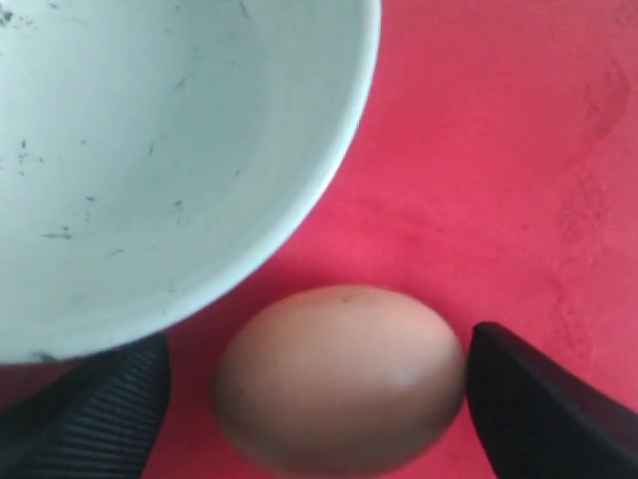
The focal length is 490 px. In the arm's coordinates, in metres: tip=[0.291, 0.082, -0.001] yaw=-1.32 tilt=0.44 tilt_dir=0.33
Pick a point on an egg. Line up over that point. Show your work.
Egg: pixel (339, 383)
Spot straight below the gripper: (323, 358)
Offset right in the image ~ 0.004 m
Offset up in the image ~ -0.001 m
Image right, in the arm's axes = (cos(yaw), sin(yaw)) = (cos(-1.32), sin(-1.32)) = (0.248, -0.969)
Image up, in the arm's axes = (-sin(yaw), cos(yaw)) = (0.969, 0.248)
Move = offset right * image right + offset up * image up = 0.004 * (0.248, -0.969) + (-0.001) * (0.969, 0.248) = (0.000, -0.004) m
Target = tip + move = (0.291, 0.082) + (0.000, -0.004) = (0.291, 0.078) m
Length of the move = sqrt(0.000**2 + (-0.004)**2) = 0.004 m
Lined up already (within 0.02 m)? 0.004 < 0.02, so yes
